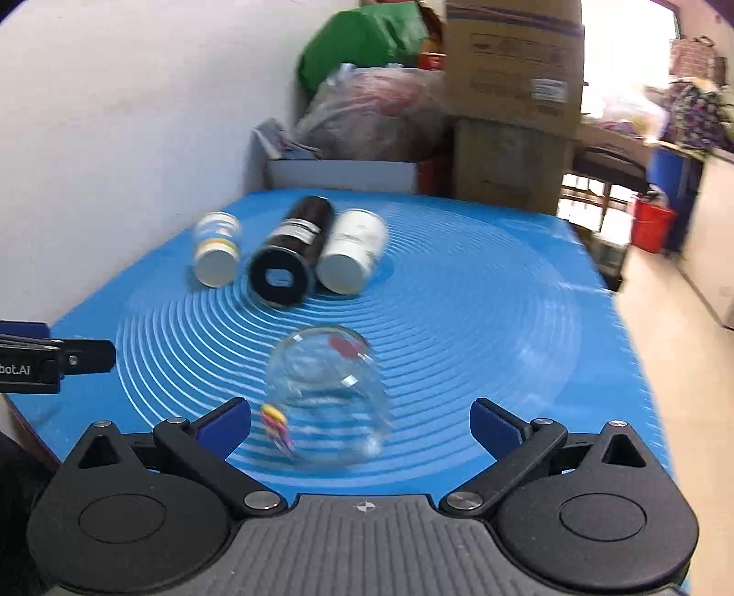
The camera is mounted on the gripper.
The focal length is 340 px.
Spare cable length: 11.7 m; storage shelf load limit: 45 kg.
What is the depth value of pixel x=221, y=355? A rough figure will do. about 282 mm
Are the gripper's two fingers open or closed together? Open, with a gap between them
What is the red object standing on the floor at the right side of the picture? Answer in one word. Bucket
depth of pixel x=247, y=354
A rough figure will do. about 284 mm
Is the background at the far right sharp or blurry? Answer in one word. Blurry
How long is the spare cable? 11.7 m
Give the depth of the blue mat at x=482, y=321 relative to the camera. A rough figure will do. about 317 mm
